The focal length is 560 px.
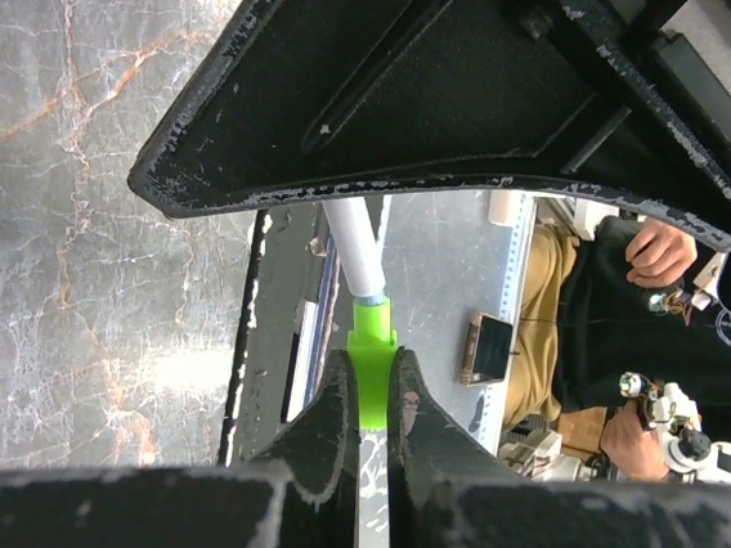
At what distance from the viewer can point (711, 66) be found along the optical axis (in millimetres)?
86

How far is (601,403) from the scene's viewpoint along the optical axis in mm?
1089

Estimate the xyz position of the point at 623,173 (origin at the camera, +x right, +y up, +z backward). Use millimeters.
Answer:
(49, 19, -104)

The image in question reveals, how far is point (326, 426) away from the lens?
0.09 meters

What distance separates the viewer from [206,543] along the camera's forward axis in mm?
31

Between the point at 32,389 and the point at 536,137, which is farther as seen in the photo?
the point at 32,389

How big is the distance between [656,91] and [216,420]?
0.23m

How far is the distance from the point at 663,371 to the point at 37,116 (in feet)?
3.42

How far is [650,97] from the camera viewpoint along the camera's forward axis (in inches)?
3.62

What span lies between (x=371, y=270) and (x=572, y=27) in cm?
6.6

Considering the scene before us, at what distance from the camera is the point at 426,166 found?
0.361 feet

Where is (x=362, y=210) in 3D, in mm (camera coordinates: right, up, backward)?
(-1, 14, -126)

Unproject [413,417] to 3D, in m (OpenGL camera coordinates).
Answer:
(0.008, -0.024, -0.092)

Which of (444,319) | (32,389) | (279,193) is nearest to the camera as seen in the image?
(279,193)

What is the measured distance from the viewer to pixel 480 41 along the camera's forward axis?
0.10 metres

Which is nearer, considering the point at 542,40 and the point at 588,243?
the point at 542,40

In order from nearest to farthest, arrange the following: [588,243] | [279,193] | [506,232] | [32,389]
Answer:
[279,193], [32,389], [506,232], [588,243]

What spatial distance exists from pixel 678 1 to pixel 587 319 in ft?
3.40

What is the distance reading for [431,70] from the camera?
0.10 metres

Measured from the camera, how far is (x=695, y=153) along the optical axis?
0.10m

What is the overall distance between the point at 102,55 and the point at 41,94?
0.087 feet
